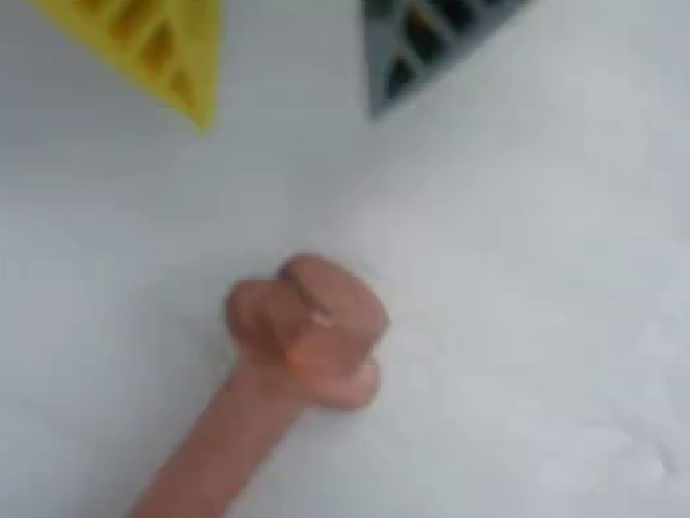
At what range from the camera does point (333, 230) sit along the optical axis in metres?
0.161

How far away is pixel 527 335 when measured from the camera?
0.162 metres

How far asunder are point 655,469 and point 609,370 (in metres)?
0.027

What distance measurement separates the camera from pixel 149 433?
0.153 m

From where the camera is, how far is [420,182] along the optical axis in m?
0.163

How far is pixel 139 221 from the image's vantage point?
0.159 m

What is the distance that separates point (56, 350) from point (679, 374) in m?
0.163

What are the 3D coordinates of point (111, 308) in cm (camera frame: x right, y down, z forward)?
(-6.0, 1.3, 15.6)

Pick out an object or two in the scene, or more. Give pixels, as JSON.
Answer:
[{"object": "bolt", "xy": [285, 371]}]

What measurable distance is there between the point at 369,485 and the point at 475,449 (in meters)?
0.029

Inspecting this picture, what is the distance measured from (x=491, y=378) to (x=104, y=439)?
0.099m

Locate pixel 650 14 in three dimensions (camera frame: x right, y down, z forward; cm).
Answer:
(8.7, -7.0, 17.0)

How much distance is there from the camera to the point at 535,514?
15.4 centimetres

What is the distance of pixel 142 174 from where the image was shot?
0.160m

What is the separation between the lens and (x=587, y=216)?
16.4 centimetres
